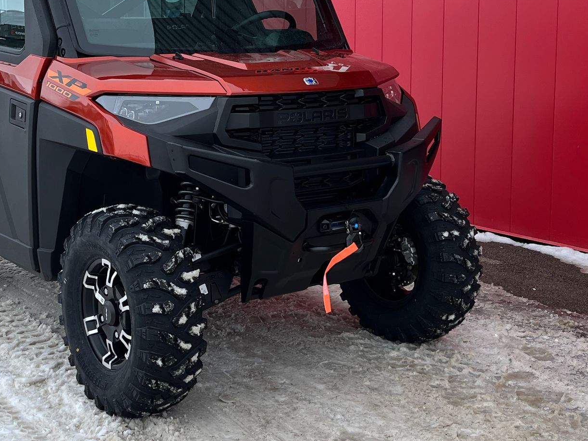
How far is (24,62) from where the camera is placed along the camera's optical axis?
384 cm

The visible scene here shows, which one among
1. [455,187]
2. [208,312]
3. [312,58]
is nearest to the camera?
[312,58]

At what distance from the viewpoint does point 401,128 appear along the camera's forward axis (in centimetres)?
394

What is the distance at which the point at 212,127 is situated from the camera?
3346 millimetres

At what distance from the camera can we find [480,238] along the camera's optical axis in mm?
7093

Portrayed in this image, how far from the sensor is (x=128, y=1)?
151 inches

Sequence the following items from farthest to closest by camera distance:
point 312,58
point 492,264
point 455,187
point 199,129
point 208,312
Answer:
1. point 455,187
2. point 492,264
3. point 208,312
4. point 312,58
5. point 199,129

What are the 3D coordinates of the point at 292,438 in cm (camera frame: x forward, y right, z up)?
(348, -1, -85)

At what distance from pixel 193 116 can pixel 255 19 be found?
3.28 ft

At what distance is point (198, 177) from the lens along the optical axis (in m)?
3.28

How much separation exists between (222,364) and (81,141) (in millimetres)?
1322

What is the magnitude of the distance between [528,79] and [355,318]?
9.28 ft

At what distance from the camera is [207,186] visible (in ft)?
10.9

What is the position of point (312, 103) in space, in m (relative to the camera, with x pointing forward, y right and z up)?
(3.61, 0.08, 0.49)

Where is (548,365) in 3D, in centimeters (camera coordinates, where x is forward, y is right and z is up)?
(433, 122, -69)

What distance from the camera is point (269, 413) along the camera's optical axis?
12.1ft

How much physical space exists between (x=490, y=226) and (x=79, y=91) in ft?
14.8

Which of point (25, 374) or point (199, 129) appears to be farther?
point (25, 374)

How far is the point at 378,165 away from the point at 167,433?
140 cm

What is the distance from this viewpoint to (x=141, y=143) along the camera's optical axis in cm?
332

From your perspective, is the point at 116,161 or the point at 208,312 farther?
the point at 208,312

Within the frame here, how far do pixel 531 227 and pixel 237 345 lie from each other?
3255mm

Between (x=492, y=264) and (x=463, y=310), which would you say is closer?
(x=463, y=310)
